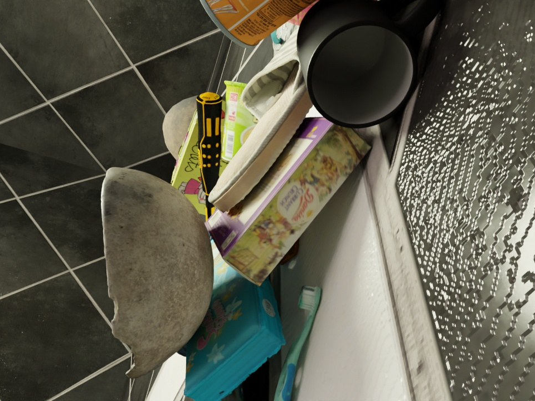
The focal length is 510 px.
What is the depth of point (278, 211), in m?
0.445
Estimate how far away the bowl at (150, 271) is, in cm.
44.9
